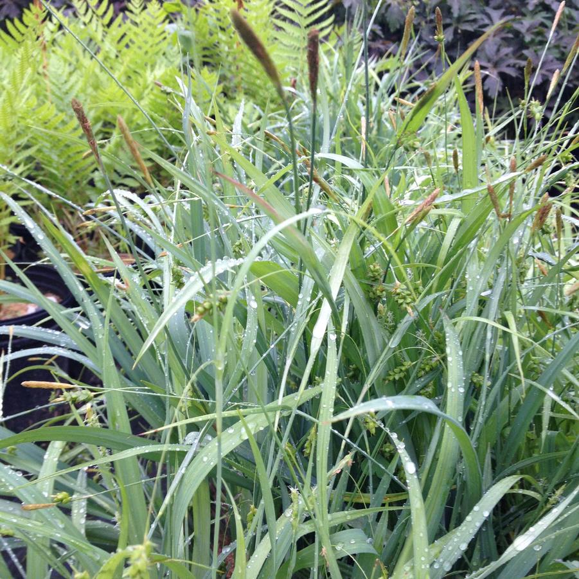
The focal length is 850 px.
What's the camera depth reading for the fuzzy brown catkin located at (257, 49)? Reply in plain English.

30.9 cm, roughly.

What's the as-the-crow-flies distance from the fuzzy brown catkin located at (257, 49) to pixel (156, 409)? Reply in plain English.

My estimate is 21.8 cm.

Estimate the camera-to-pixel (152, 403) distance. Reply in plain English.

45.5 cm, roughly.

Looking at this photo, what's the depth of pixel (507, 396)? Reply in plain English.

Roughly 44.1 cm from the viewpoint.

